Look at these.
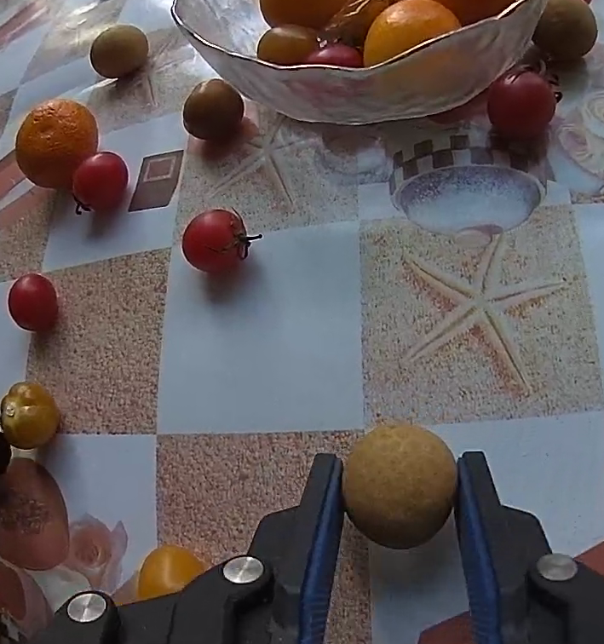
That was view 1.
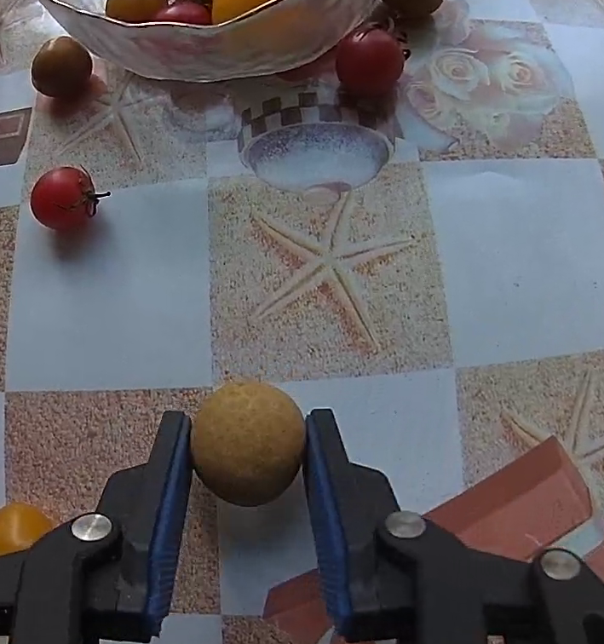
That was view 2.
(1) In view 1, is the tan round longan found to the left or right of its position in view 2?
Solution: Right.
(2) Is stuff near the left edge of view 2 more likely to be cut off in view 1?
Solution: No.
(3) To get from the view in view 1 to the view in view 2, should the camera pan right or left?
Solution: Right.
